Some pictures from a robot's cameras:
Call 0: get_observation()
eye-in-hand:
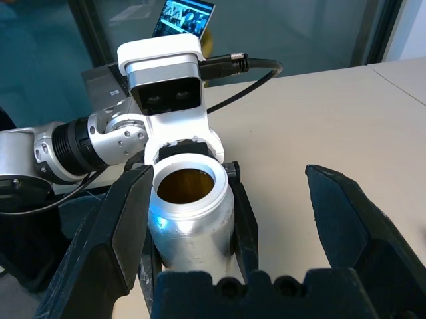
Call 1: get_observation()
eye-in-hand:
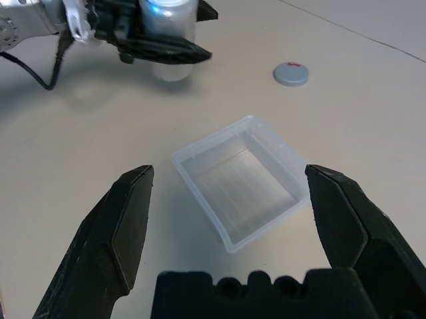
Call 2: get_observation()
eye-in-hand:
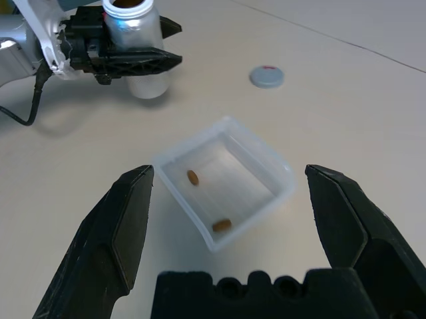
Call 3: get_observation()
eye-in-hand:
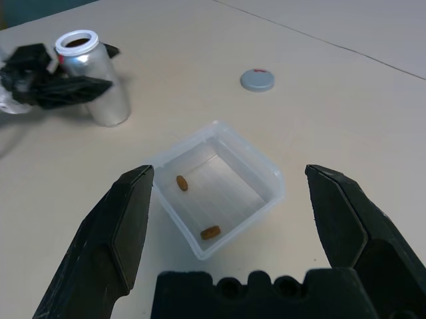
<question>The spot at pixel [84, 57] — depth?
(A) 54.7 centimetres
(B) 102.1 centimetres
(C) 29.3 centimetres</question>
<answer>C</answer>
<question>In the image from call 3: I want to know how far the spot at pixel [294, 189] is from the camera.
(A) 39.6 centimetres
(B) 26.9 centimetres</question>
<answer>B</answer>
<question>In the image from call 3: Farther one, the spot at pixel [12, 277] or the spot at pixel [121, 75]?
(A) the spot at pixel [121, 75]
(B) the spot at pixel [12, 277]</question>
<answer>A</answer>
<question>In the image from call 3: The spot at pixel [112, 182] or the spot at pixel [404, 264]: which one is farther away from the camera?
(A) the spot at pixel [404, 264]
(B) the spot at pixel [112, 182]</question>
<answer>B</answer>
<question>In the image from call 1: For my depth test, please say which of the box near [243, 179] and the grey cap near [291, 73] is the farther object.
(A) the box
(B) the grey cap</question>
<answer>B</answer>
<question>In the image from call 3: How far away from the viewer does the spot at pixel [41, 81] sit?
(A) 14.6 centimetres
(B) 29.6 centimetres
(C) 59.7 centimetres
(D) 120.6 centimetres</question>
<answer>B</answer>
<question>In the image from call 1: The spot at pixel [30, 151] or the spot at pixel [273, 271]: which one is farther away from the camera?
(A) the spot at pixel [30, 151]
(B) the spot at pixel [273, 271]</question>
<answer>A</answer>
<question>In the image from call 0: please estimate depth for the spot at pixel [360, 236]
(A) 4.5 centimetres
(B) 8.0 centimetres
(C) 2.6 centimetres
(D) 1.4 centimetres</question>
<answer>B</answer>
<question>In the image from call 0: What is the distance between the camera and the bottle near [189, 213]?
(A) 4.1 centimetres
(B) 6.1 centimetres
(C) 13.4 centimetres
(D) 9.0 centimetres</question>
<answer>C</answer>
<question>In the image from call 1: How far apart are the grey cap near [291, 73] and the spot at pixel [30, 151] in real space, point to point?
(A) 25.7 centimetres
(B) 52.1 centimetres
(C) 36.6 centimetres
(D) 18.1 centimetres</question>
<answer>C</answer>
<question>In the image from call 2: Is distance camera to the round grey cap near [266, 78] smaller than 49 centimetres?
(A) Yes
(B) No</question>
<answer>A</answer>
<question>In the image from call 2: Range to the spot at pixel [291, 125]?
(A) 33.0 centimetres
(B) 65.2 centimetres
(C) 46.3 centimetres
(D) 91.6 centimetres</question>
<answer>A</answer>
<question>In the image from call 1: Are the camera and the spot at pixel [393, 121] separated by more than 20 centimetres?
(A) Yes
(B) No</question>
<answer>A</answer>
